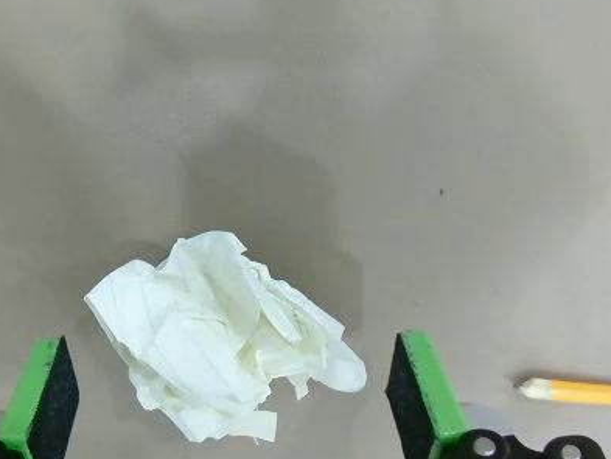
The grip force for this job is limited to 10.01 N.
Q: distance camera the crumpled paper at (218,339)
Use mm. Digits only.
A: 129
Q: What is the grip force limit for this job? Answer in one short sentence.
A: The grip force limit is 10.01 N.
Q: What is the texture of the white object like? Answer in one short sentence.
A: It is crumpled, with many creases and ragged edges.
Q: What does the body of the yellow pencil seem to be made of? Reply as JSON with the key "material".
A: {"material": "wood"}
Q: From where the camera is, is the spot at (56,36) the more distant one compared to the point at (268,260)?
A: No
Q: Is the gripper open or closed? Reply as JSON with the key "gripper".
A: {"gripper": "open"}
